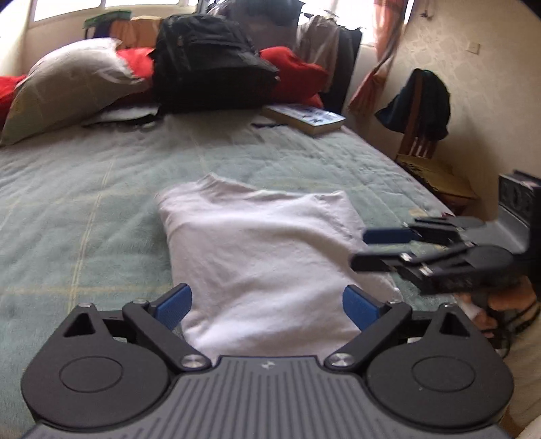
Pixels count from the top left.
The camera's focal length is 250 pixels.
closer to camera: the surface at (286, 253) or the surface at (108, 326)?
surface at (108, 326)
Depth to the surface at (230, 115), please. Report lengths in centimetres. Round it. Digits only.
62
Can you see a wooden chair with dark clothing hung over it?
Yes, there is a wooden chair with dark clothing over its back on the right side of the room.
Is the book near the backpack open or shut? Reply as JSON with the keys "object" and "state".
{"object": "book", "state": "shut"}
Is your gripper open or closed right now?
Your gripper is open.
Camera distance of the bed at (84, 202)? Report lengths in centimetres. Round it. Digits only.
27
